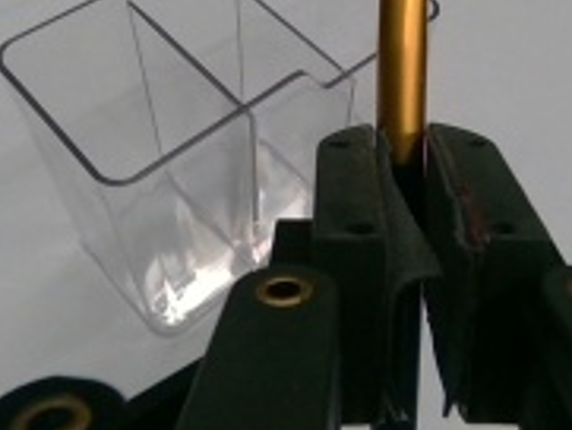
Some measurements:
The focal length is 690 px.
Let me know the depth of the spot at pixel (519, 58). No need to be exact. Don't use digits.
three hundred twenty-nine millimetres
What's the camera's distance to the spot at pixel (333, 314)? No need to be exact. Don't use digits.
seventy-one millimetres
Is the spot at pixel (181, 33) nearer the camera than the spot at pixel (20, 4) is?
yes
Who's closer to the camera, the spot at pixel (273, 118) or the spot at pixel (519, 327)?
the spot at pixel (519, 327)
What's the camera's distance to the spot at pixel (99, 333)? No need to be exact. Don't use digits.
two hundred fifty-four millimetres
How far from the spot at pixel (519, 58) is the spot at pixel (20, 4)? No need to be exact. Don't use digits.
two hundred forty-nine millimetres
